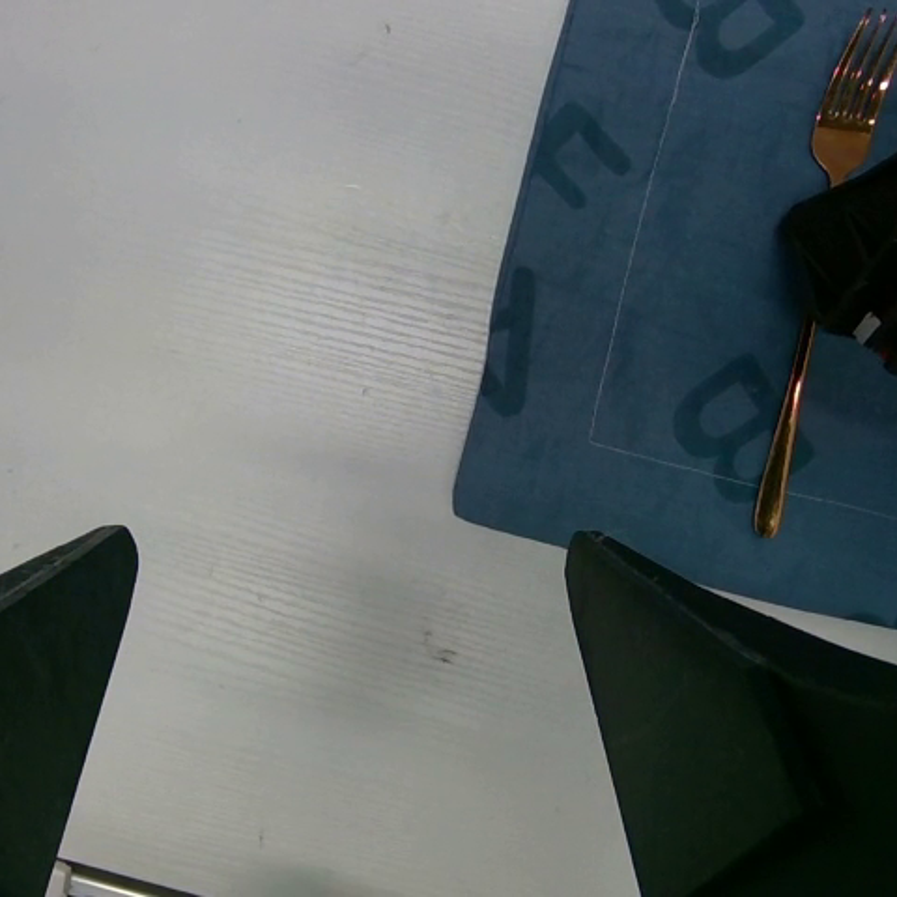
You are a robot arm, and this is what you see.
How far in front of the tool tip does the blue cloth at pixel (643, 331) sit along the gripper's pointing direction, ignoring sideways offset? Report lengths in inches. Approximately 6.1 inches
How far does the hand need to go straight ahead to be even with the fork at pixel (860, 83)? Report lengths in inches. Approximately 8.9 inches
Is the fork at pixel (860, 83) right of the gripper or left of it? Right
How far left or right should I steer the arm to line up with the blue cloth at pixel (643, 331)? Report lengths in inches. Right by 4.6 inches
